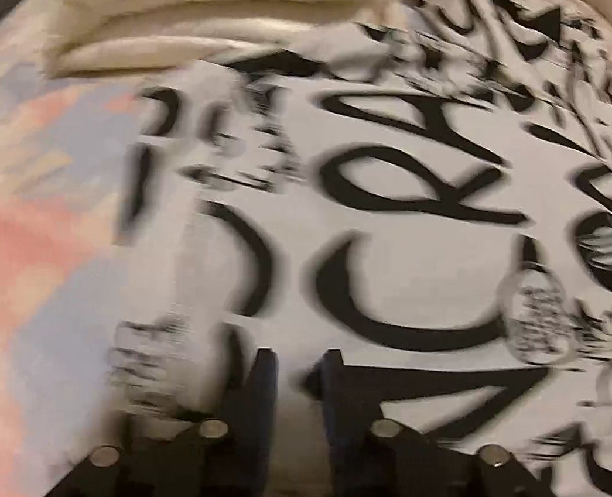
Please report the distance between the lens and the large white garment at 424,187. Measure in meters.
0.172

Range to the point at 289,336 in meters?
0.126

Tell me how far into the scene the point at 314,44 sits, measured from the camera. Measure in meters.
0.237

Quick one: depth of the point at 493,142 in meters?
0.199

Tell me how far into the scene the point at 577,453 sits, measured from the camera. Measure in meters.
0.093

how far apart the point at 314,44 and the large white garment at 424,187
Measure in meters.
0.146

